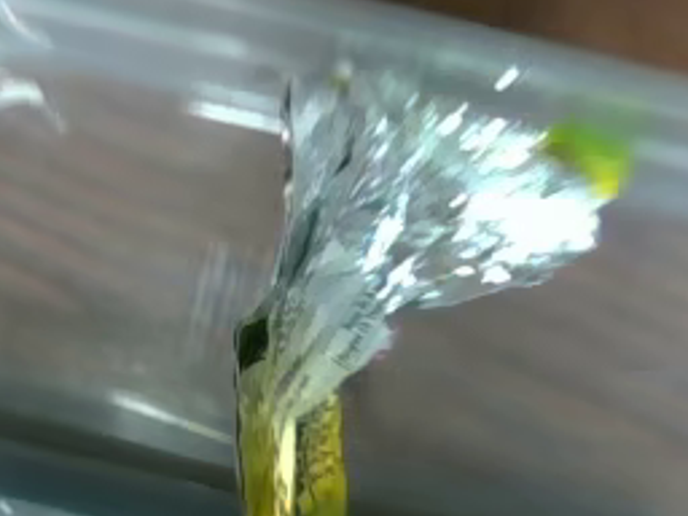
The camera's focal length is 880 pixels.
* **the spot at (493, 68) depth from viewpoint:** 27.8 centimeters
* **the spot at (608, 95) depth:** 28.0 centimeters
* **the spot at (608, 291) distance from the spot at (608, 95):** 6.0 centimeters
